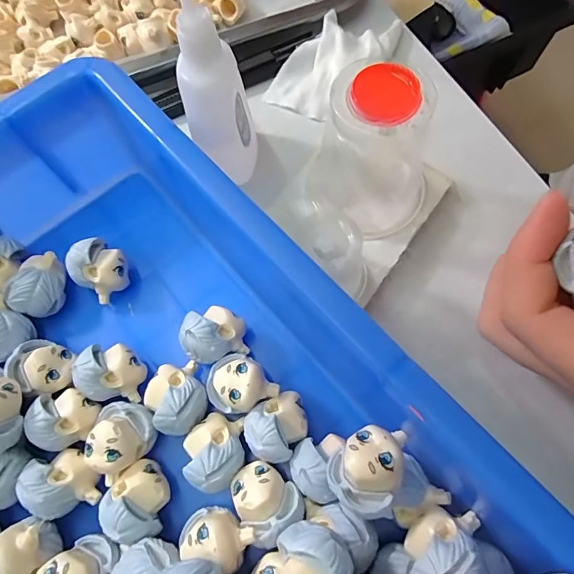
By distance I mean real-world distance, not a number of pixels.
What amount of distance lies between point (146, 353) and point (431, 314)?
0.437 feet

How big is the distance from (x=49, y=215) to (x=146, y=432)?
4.99 inches

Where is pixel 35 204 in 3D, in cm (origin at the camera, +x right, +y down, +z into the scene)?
(-12.4, -4.1, 20.5)

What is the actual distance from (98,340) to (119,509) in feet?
0.25

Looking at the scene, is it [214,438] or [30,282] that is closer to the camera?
[214,438]

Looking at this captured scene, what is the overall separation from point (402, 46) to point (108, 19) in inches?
7.22

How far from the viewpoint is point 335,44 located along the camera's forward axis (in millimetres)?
242

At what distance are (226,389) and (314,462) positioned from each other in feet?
0.14

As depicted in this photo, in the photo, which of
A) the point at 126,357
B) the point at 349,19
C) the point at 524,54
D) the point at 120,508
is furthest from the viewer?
the point at 524,54

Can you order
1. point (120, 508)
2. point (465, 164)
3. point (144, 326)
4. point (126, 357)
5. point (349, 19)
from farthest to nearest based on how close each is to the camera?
point (349, 19) → point (465, 164) → point (144, 326) → point (126, 357) → point (120, 508)

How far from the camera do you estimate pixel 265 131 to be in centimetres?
24.3

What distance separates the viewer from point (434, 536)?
13.0 centimetres

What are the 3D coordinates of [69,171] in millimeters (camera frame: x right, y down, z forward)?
(-108, -57, 206)

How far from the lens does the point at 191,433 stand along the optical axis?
0.16 m

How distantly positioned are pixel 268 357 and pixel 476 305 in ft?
0.33

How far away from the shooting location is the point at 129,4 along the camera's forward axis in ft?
0.86

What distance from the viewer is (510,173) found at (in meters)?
0.22

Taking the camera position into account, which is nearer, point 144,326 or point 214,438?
point 214,438

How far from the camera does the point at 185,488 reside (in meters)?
0.17

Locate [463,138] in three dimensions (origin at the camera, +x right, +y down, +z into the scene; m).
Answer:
(0.095, -0.080, 0.222)

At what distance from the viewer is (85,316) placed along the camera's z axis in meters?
0.20

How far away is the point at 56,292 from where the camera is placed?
19.0 cm
